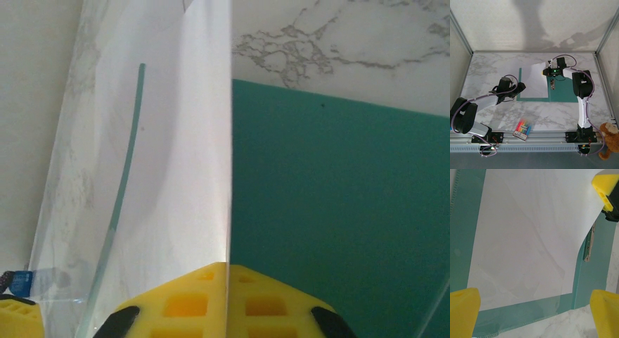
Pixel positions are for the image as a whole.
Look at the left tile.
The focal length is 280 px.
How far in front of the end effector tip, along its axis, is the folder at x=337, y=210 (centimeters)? 1.0 cm
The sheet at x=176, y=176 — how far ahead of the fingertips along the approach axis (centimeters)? 9.1 cm
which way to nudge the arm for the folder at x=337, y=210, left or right Right
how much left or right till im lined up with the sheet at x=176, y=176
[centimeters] Left 3.3 cm
